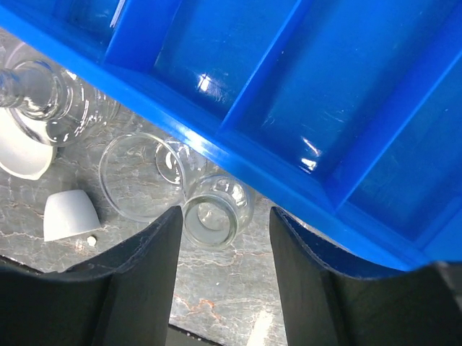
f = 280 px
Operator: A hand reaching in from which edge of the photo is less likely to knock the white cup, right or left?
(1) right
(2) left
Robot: (1) right
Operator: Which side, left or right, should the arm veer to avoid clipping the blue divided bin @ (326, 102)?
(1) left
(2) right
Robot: (1) left
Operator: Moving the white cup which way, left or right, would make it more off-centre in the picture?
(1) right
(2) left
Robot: (2) left
